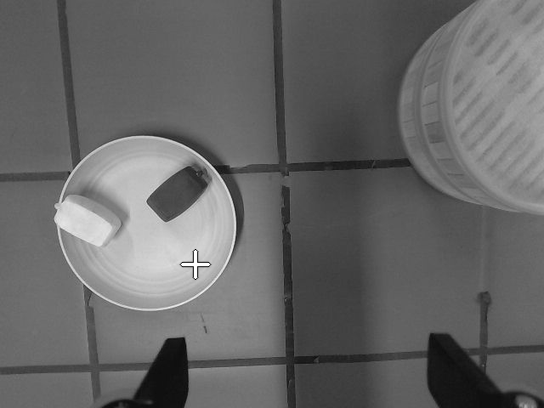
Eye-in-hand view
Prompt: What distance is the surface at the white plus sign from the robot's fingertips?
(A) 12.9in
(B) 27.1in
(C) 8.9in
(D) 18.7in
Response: A

